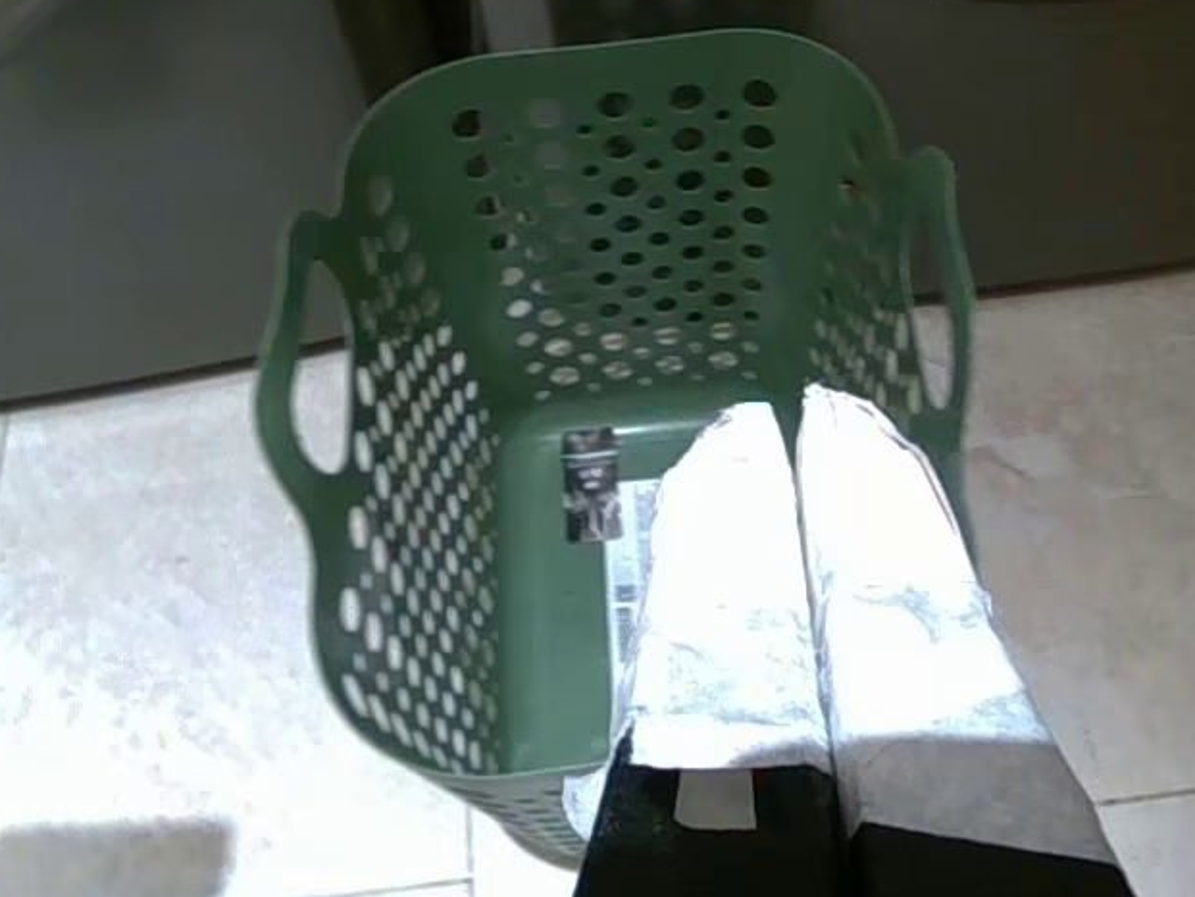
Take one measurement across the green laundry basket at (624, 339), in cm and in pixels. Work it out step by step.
Real span ≈ 37.6 cm
Edge pixels: (314, 633), (878, 101)
Span in pixels = √((878 - 314)² + (633 - 101)²) = 775 px
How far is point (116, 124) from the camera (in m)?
0.71
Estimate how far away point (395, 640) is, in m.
0.60
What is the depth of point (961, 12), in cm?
68.8
